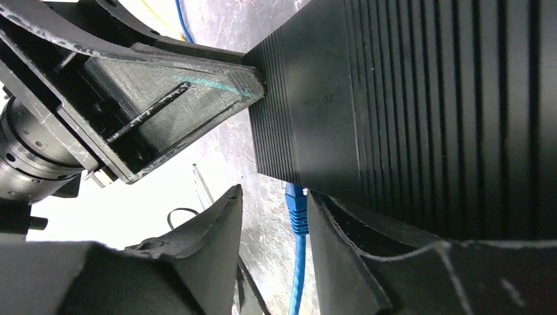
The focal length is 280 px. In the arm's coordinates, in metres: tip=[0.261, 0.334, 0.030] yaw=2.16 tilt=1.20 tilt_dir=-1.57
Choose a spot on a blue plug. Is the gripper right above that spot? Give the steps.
Blue plug: pixel (295, 204)
Going straight down, the gripper lands at: (288, 188)
Gap right in the picture ~ 0.009 m
Gap up in the picture ~ -0.006 m
Picture right, in the arm's axes = (cos(yaw), sin(yaw)) = (cos(2.16), sin(2.16)) = (-0.556, 0.831)
Picture up, in the arm's axes = (-sin(yaw), cos(yaw)) = (-0.831, -0.556)
Move = gap right * picture right + gap up * picture up = 0.009 * (-0.556, 0.831) + (-0.006) * (-0.831, -0.556) = (0.000, 0.011) m
New position = tip + move = (0.261, 0.334) + (0.000, 0.011) = (0.261, 0.345) m
Distance to move = sqrt(0.000**2 + 0.011**2) = 0.011 m
Lined up (within 0.02 m)? 0.011 < 0.02, so yes
